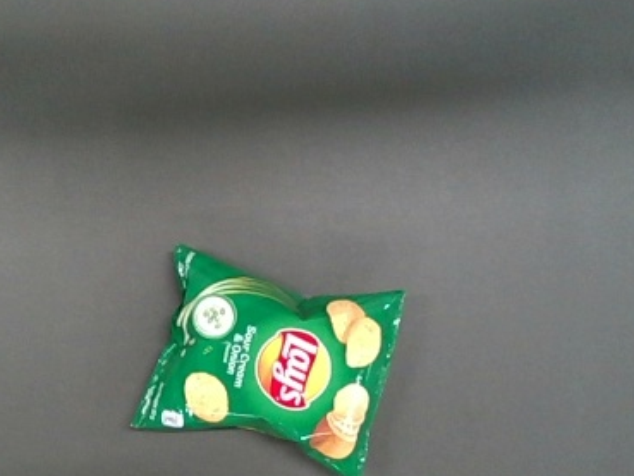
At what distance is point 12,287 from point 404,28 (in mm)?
393

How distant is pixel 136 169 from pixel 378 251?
21.6cm

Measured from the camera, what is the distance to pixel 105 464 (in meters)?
0.56

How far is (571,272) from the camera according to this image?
1.935 feet

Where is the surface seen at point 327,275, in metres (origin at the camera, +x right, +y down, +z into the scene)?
(0.008, 0.032, 0.579)

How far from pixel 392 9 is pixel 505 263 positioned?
0.23 meters

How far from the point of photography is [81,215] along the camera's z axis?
22.32 inches

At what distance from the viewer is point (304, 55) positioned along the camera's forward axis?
0.58 meters

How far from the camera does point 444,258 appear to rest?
0.58 meters

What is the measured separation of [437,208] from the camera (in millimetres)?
585

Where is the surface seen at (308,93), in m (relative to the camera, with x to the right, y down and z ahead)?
(-0.008, -0.119, 0.581)

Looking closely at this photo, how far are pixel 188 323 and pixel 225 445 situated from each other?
11.8cm

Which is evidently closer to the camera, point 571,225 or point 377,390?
point 377,390

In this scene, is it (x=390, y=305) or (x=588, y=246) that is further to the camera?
(x=588, y=246)

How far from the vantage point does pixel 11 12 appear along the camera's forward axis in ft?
1.87

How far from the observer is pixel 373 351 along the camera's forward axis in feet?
1.73

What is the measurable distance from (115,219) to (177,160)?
0.07 metres

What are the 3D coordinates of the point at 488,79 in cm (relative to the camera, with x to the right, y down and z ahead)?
(13.7, -12.7, 58.9)

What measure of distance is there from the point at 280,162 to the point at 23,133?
0.723 feet

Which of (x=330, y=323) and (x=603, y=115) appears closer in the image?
(x=330, y=323)

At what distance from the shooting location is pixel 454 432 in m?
0.58
